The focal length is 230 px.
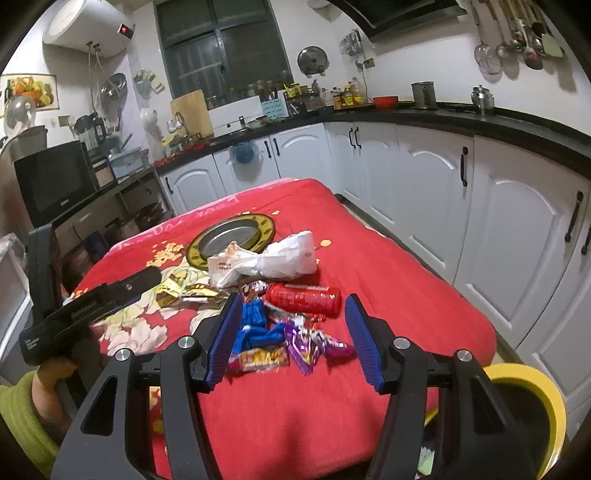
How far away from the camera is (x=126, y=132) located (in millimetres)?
1313

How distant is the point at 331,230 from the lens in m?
0.404

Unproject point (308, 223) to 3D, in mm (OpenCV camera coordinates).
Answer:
(27, -37, 441)

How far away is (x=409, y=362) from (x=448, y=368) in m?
0.020

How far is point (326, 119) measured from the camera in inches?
55.80

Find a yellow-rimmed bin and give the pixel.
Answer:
(525, 417)

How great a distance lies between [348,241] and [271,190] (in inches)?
13.50

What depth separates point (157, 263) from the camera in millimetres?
443

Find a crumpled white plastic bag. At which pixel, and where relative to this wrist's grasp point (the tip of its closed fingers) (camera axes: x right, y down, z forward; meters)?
[281, 259], offset (-0.017, -0.016, 0.146)

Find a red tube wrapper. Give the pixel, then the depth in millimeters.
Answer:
(303, 299), 266 millimeters

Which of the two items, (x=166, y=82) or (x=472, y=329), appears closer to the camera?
(x=472, y=329)

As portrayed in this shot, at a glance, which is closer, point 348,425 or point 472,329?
point 348,425

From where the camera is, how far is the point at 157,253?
19.00 inches

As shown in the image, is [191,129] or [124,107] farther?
[191,129]

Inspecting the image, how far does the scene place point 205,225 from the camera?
560mm

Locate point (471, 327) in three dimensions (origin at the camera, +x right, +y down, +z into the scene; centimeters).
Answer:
(20.4, 9.9, 18.7)

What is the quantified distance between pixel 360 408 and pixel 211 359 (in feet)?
0.538

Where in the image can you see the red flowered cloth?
(388, 288)

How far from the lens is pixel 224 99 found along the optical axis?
1749 mm

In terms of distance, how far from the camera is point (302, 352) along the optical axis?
8.27 inches

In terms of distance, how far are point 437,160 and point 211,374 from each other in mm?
839
